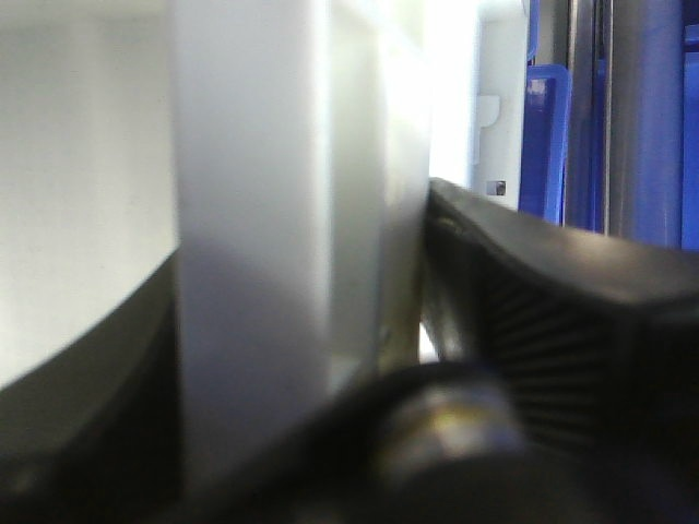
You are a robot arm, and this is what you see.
What's the z-distance of the white wall near (250, 219) from the camera, in cm?
7.3 centimeters
Taking 4 centimeters as the threshold, is the point at (359, 310) beyond it from the camera?
yes
Tell me if the point at (38, 138) is beyond 23 centimeters from the camera.
yes
What's the depth of the point at (178, 335) in this frame, in cm?
7.4 centimeters
Depth check: which is nearer the camera, the point at (168, 471) or the point at (400, 314)?
the point at (168, 471)
